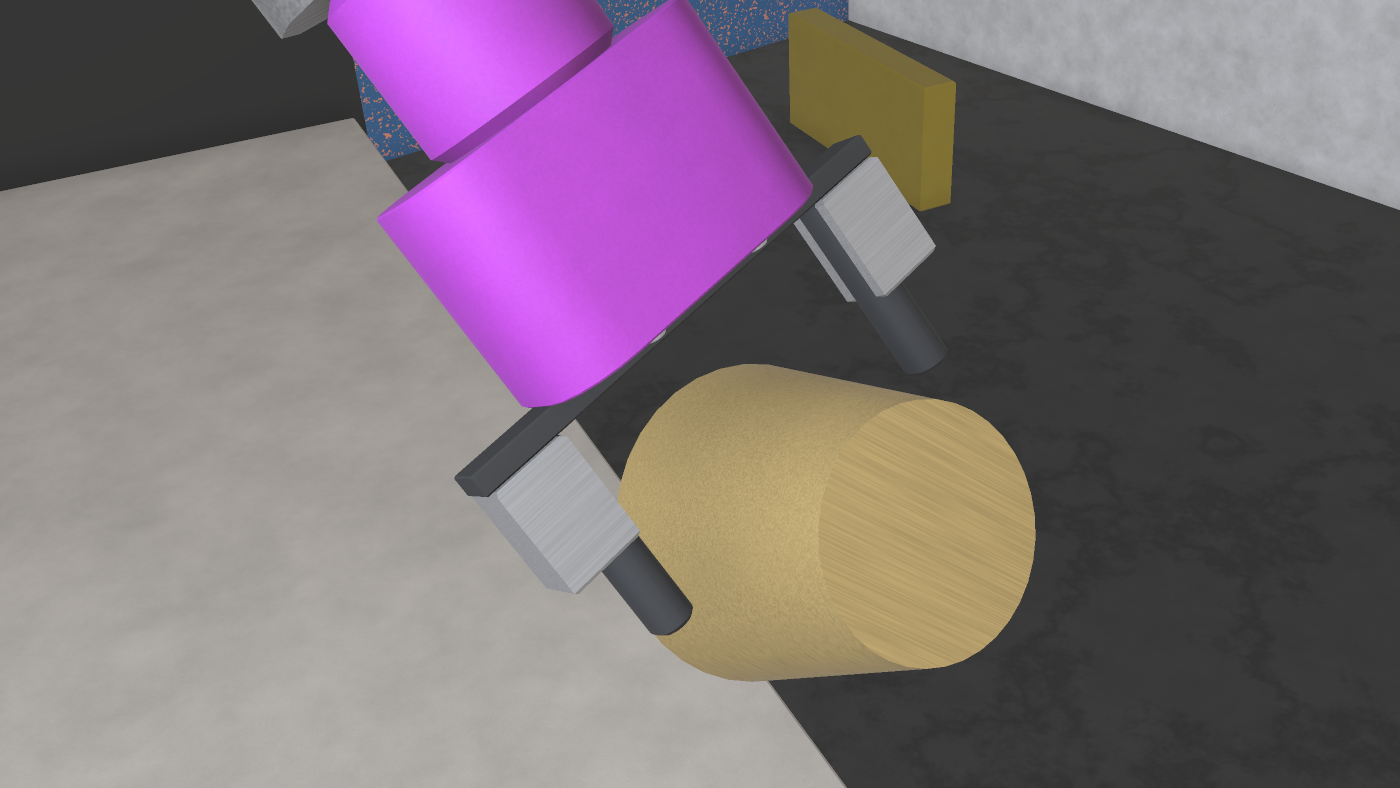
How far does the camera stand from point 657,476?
14.05 inches

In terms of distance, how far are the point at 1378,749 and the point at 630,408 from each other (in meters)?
1.23

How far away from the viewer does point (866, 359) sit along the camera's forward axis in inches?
98.08

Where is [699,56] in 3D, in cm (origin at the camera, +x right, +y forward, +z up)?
(0.0, 31.4, 7.5)

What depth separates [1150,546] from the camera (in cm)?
202.6

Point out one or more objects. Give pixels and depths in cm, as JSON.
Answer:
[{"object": "cup", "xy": [829, 524], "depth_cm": 30.7}]

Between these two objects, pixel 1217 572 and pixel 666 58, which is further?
pixel 1217 572

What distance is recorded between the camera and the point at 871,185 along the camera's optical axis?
353 mm

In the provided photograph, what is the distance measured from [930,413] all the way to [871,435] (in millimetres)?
17

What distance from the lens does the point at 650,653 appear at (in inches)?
31.60

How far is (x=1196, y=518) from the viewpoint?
2.07 metres

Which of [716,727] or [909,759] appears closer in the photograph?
[716,727]

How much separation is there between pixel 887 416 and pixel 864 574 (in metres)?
0.04

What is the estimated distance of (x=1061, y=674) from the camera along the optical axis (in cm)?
182.2

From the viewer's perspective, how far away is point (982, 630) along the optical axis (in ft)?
1.07

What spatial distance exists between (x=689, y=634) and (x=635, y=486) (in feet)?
0.13

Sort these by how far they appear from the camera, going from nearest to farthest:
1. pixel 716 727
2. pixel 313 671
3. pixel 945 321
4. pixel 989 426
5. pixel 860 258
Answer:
pixel 989 426
pixel 860 258
pixel 716 727
pixel 313 671
pixel 945 321

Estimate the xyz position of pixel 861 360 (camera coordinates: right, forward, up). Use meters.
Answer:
(0.284, 2.489, 0.059)
